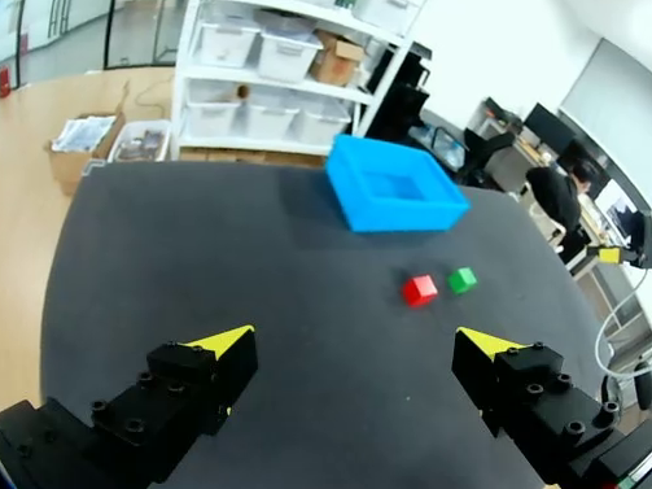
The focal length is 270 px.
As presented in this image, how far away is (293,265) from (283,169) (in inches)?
7.69

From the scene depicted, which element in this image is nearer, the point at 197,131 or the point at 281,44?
the point at 281,44

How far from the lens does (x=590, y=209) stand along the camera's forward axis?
4.940 ft

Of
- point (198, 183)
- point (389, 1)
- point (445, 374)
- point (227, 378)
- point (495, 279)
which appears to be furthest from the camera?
point (389, 1)

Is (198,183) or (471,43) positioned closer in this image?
(198,183)

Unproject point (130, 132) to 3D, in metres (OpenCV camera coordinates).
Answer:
(-1.129, -0.598, 1.160)

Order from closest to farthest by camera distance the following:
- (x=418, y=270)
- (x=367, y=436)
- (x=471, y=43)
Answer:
(x=367, y=436) < (x=418, y=270) < (x=471, y=43)

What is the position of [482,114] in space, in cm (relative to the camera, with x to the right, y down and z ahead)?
(154.0, -129.3, 217.6)

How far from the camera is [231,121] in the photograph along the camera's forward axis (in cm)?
131.4

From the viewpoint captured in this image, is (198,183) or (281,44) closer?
(198,183)

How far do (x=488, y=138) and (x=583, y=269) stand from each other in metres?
1.651

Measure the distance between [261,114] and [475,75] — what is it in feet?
6.260

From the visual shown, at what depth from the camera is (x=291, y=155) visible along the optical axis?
167.9 cm

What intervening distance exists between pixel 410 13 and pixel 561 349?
1.569m

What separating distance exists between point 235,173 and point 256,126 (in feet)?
3.776

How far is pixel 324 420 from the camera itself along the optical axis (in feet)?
0.741

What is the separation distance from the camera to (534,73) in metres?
1.802

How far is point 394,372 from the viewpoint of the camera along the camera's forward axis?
0.283 metres

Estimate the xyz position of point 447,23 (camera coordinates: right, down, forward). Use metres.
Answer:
(0.888, -1.697, 1.435)

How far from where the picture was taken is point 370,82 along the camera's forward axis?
1.673 m

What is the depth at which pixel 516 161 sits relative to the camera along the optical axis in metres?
2.412

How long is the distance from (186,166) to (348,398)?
384 mm

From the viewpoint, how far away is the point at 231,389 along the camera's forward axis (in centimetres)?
8.6
